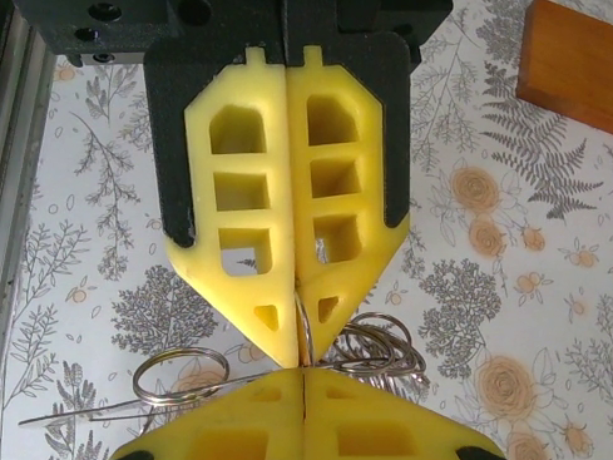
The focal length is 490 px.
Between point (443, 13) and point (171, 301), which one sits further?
point (171, 301)

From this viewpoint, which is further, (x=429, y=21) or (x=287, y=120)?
(x=429, y=21)

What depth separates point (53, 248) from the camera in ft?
1.00

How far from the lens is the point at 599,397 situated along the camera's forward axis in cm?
33.9

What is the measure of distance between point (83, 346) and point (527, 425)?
0.924 ft

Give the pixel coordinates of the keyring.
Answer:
(387, 346)

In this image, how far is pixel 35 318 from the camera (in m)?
0.29

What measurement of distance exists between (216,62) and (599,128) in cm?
44.7

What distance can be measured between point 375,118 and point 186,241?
0.04m

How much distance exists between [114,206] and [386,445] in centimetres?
29.1

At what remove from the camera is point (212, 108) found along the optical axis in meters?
0.09

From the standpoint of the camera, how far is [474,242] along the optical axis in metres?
0.37

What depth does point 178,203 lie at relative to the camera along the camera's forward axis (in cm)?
9.3

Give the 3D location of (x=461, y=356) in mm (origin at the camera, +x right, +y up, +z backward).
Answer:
(103, -84, -331)

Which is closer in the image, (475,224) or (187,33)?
(187,33)

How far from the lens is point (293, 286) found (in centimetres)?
10.0

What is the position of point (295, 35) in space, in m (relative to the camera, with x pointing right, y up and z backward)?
(-0.002, 0.038, -0.093)

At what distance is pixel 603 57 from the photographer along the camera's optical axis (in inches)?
17.74
